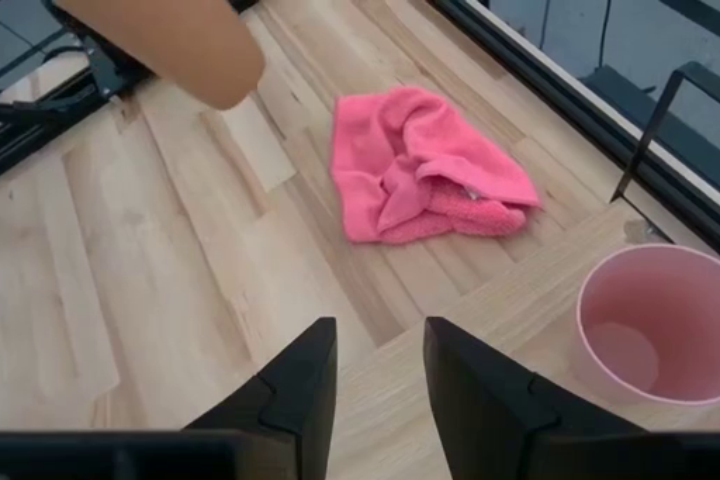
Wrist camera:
What's the forward offset of the pink cup at (x=674, y=323) from the fingertips along the tool axis?
1) 4 centimetres
2) 7 centimetres
3) 15 centimetres
4) 31 centimetres
3
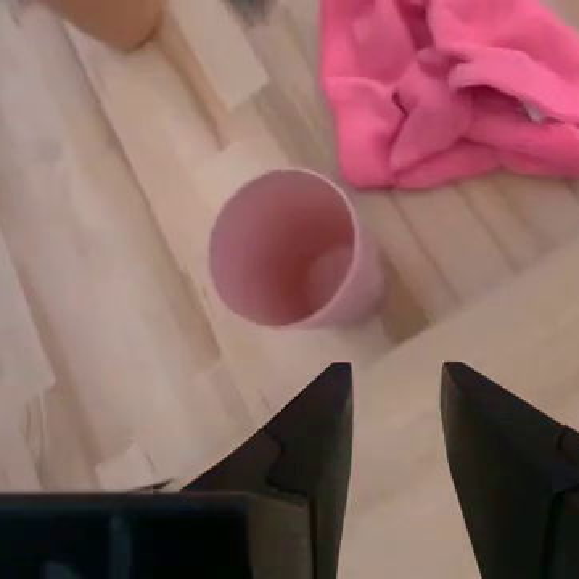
What's the forward offset of the pink cup at (x=291, y=250) from the fingertips along the tool axis?
1) 43 centimetres
2) 22 centimetres
3) 11 centimetres
4) 85 centimetres
2
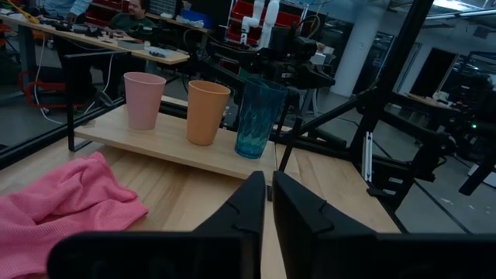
What's the forward offset of the orange-brown cup at (x=209, y=94) from the fingertips along the tool axis?
1) 25 centimetres
2) 58 centimetres
3) 90 centimetres
4) 38 centimetres
4
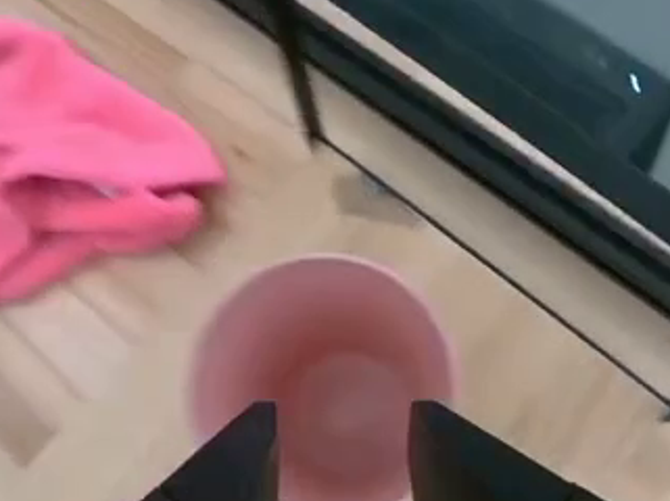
What's the forward offset of the pink cup at (x=324, y=341) from the fingertips along the tool axis?
1) 10 centimetres
2) 16 centimetres
3) 6 centimetres
4) 4 centimetres
2
